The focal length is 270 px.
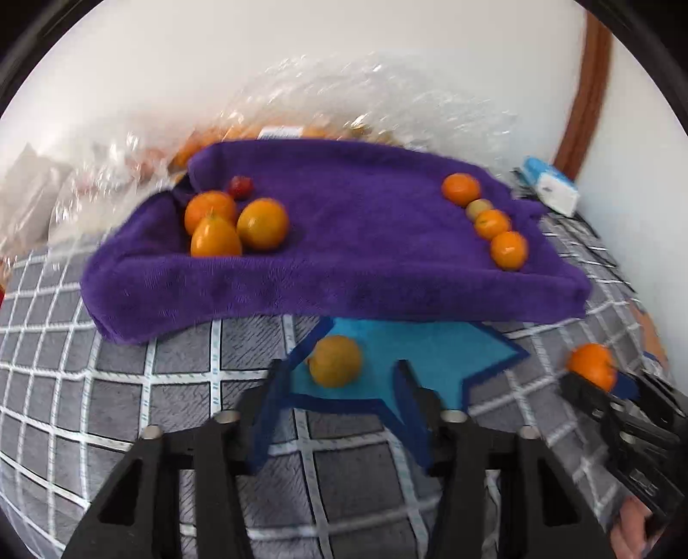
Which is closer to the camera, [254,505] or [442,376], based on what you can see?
[254,505]

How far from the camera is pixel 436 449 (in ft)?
0.207

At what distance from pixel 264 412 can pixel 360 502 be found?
0.060 metres

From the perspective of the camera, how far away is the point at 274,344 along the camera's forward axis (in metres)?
0.134

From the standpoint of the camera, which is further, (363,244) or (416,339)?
(363,244)

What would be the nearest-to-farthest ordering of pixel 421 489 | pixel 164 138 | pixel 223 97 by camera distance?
pixel 421 489 → pixel 164 138 → pixel 223 97

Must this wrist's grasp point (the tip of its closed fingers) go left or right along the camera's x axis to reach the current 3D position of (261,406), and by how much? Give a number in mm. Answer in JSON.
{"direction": "left", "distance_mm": 26}

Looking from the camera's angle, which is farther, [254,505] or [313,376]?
[313,376]

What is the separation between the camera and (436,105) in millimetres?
291

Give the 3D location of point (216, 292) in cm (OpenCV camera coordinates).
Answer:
(-6.2, -0.3, 12.4)

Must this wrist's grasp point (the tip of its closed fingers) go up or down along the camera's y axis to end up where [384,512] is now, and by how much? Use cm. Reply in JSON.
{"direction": "down", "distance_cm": 5.7}

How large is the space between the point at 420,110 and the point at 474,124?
9.3cm

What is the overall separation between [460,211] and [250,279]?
21.4 cm

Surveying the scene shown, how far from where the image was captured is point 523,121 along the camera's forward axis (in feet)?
1.172

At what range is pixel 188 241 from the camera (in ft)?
0.543

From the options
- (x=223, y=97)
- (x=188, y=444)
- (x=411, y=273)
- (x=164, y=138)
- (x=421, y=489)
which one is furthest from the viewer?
(x=223, y=97)

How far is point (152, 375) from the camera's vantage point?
0.111m

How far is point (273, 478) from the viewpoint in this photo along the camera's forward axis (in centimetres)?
9.0

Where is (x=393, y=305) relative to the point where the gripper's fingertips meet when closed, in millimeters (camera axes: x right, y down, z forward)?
(29, -31, 11)

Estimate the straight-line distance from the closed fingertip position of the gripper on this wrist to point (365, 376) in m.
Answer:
0.014

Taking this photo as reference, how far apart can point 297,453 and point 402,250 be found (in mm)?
148

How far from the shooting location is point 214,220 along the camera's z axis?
0.128 metres

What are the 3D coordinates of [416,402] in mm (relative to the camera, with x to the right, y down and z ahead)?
(26, 36, 83)

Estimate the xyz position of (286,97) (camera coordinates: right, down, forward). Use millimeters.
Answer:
(-72, -272, 277)

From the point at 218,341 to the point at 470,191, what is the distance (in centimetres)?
26.1

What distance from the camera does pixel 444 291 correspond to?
13.7 centimetres

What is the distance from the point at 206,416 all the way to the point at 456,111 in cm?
45.4
